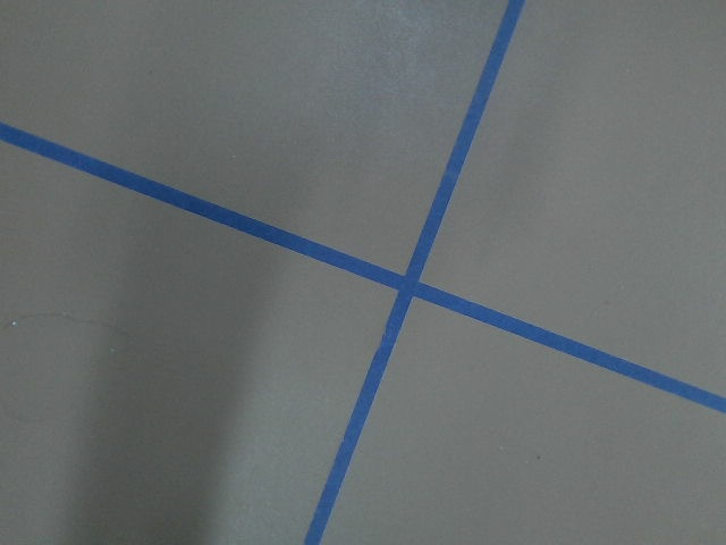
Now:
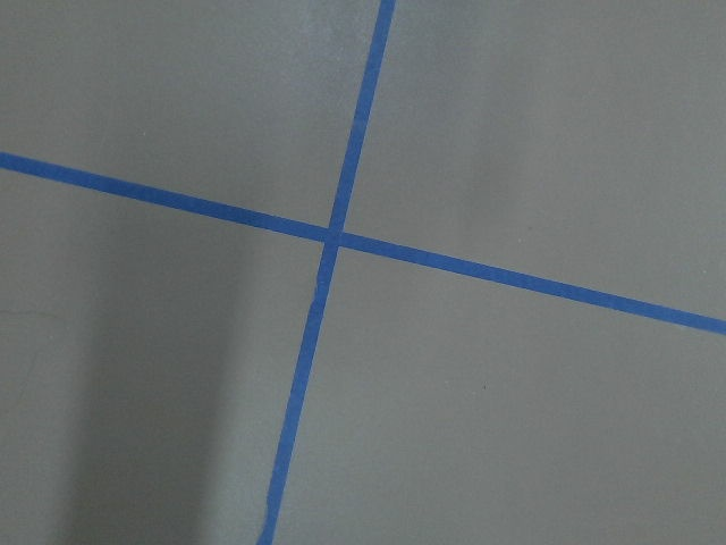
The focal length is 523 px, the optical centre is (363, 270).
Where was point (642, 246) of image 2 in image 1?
[716, 335]
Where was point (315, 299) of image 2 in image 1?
[382, 346]
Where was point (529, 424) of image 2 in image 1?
[576, 499]
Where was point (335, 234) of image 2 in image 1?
[411, 283]
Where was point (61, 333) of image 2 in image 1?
[123, 347]
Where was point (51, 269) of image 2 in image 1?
[122, 282]
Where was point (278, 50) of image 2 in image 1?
[380, 88]
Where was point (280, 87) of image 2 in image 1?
[377, 126]
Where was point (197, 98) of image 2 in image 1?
[292, 126]
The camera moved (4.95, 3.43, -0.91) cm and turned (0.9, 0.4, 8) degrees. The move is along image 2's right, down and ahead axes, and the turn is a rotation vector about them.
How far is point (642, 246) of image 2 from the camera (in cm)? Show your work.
In image 1: (716, 335)
Lens distortion: small
Corrected for the turn = (716, 335) rotated by (-0.9, -0.4, -8) degrees = (717, 294)
Shift in x = 717 - 642 = 75 px
Pixels from centre = 717 - 363 = 354 px
Depth = (focal length * move right - pixels from centre * move ahead) / shift = (523 * 4.95 - 354 * (-0.91)) / 75 = (2588.85 - (-322.14)) / 75 = 2910.99 / 75 = 38.8 cm
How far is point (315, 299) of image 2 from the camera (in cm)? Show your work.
In image 1: (382, 346)
Lens distortion: small
Corrected for the turn = (382, 346) rotated by (-0.9, -0.4, -8) degrees = (389, 351)
Shift in x = 389 - 315 = 74 px
Pixels from centre = 389 - 363 = 26 px
Depth = (focal length * move right - pixels from centre * move ahead) / shift = (523 * 4.95 - 26 * (-0.91)) / 74 = (2588.85 - (-23.66)) / 74 = 2612.51 / 74 = 35.3 cm
